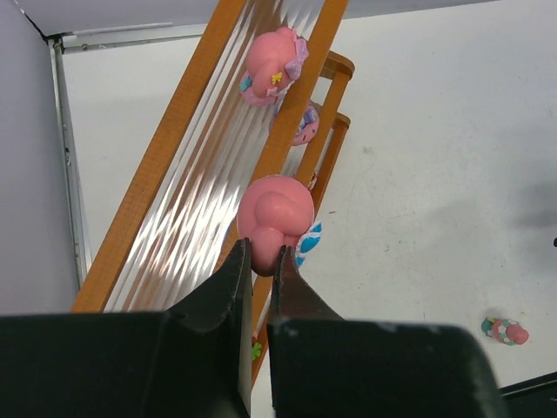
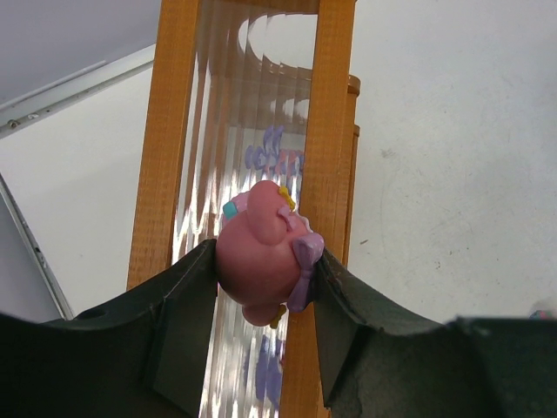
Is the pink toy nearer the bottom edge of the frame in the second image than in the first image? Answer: Yes
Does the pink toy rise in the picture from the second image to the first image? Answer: Yes
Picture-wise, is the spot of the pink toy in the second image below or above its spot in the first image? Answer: Below
